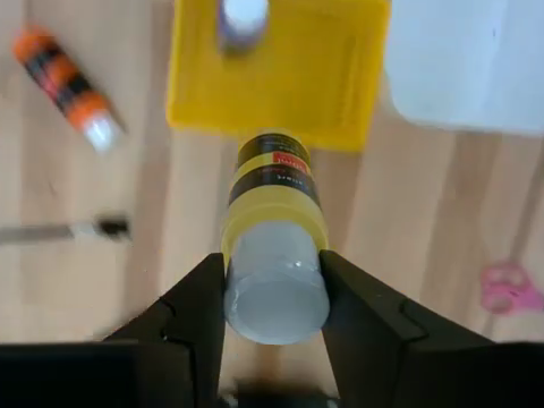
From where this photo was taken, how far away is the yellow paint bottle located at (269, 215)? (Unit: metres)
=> 0.105 metres
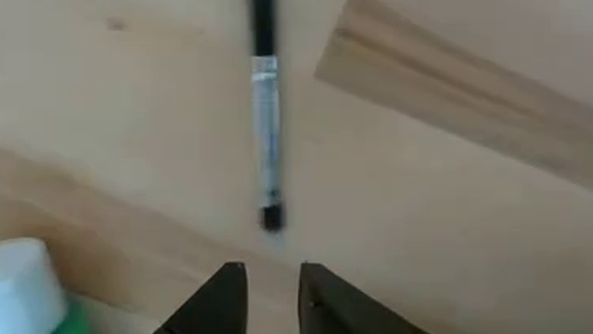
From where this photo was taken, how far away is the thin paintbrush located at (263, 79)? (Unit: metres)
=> 0.138 metres
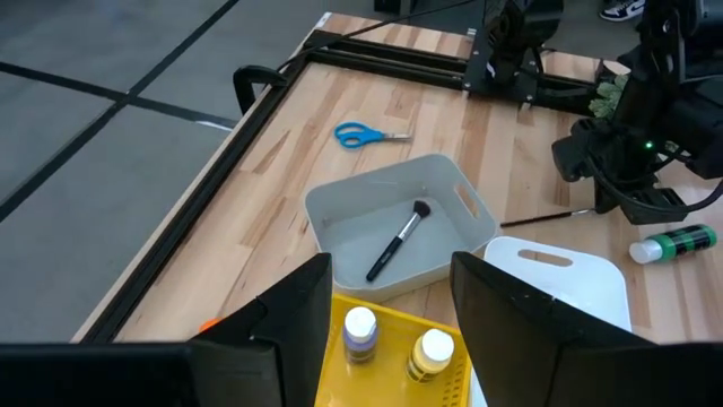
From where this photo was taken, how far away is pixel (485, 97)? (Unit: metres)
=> 0.664 metres
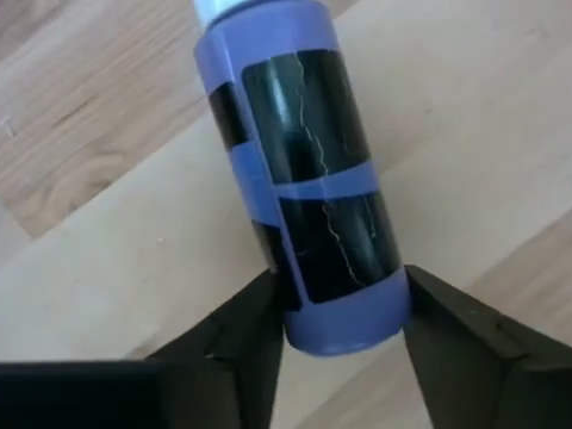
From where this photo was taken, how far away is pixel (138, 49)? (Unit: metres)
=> 0.110 metres
